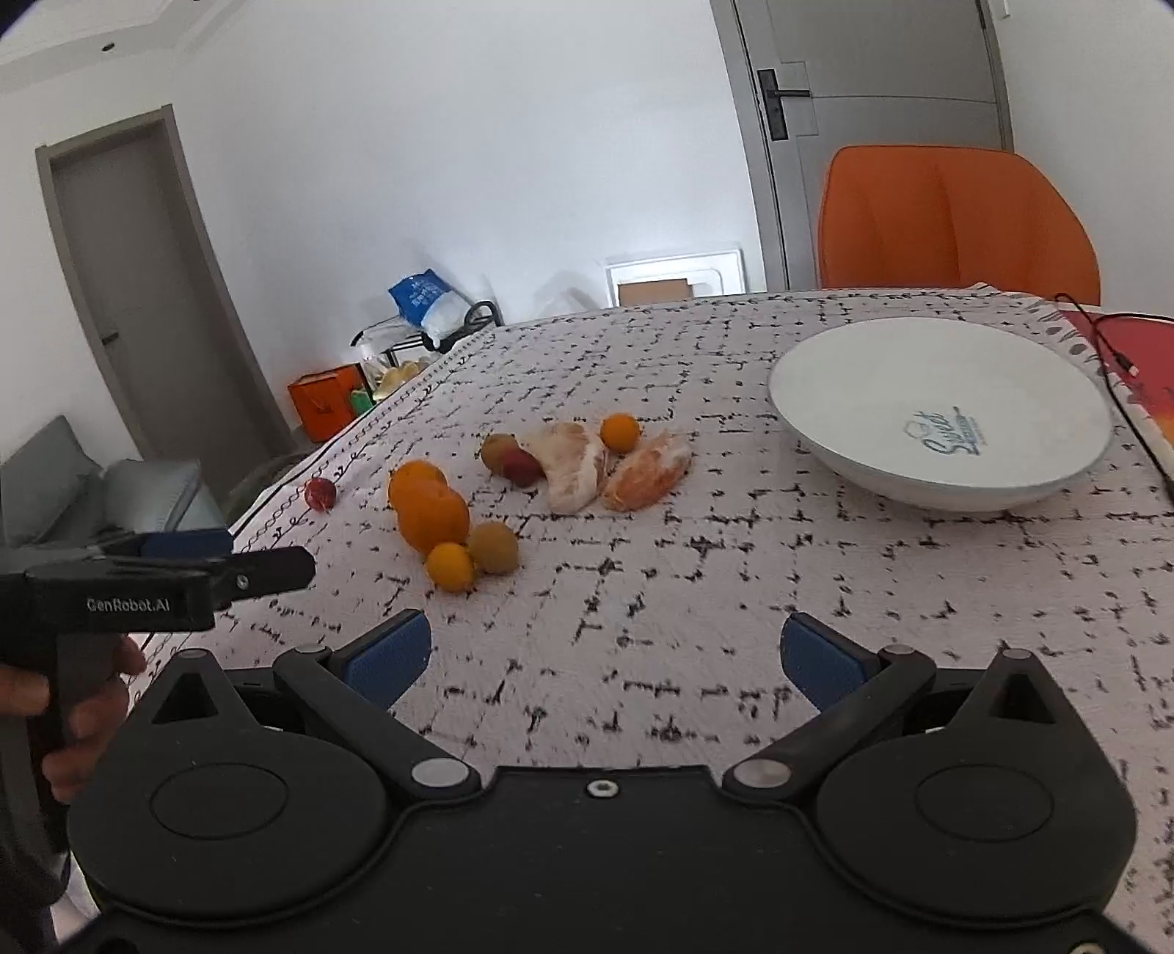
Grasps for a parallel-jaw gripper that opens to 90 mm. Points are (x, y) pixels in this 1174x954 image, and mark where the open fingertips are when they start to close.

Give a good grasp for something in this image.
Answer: [[600, 514], [693, 442]]

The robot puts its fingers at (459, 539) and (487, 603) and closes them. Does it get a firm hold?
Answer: No

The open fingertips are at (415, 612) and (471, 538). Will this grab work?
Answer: No

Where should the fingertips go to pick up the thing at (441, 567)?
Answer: [[406, 601], [543, 526]]

